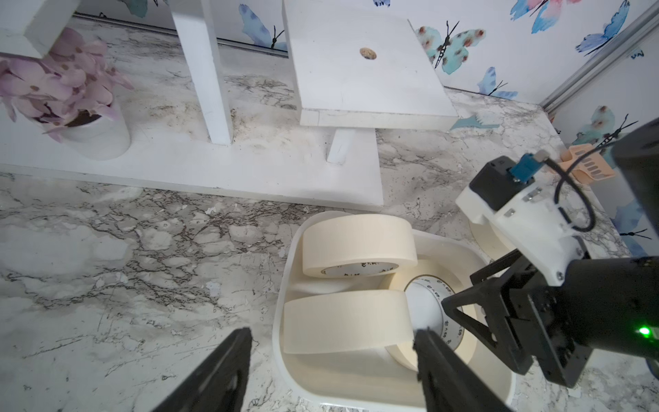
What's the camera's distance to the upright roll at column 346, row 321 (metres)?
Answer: 0.173
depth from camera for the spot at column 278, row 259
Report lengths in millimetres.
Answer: 285
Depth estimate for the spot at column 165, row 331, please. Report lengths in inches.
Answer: 9.0
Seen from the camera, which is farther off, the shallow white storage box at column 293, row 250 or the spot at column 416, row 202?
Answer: spot at column 416, row 202
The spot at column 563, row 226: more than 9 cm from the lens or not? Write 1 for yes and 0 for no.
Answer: 1
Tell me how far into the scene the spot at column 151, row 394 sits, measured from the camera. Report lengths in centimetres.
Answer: 20.8
